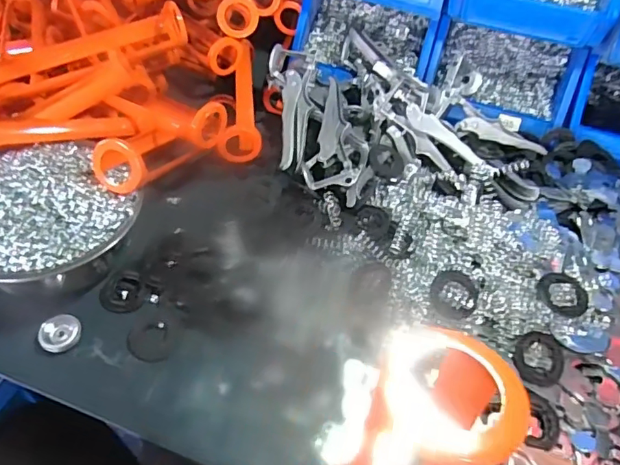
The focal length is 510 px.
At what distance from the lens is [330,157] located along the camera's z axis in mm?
612

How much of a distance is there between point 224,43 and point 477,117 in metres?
0.349

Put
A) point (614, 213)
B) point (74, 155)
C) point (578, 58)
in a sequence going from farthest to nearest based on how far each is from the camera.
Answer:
1. point (578, 58)
2. point (614, 213)
3. point (74, 155)

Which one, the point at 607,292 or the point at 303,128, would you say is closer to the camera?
the point at 607,292

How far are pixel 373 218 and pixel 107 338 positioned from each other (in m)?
0.301

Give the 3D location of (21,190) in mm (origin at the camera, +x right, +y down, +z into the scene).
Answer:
(-273, -40, 478)

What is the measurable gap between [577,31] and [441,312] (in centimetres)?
39.8

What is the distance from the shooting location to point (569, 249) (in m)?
0.552

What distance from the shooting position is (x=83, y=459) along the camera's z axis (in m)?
0.462

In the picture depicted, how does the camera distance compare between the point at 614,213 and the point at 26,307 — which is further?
the point at 614,213

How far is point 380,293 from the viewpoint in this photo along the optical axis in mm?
522

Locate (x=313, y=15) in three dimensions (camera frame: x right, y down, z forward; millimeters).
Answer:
(5, -329, 759)

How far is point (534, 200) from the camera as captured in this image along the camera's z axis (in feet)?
1.924

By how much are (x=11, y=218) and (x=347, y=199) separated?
1.113ft

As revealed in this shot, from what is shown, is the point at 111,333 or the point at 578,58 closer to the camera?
the point at 111,333

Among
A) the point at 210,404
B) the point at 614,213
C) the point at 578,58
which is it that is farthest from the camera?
the point at 578,58

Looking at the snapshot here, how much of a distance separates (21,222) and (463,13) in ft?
1.838

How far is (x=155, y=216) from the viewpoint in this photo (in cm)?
58.5

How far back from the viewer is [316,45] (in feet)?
2.464

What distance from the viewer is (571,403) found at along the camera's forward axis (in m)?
0.472

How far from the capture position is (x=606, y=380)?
48.9 cm

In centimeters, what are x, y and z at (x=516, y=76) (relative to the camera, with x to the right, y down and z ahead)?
(30.5, -23.1, 74.2)

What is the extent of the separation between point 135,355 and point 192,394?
0.221 feet
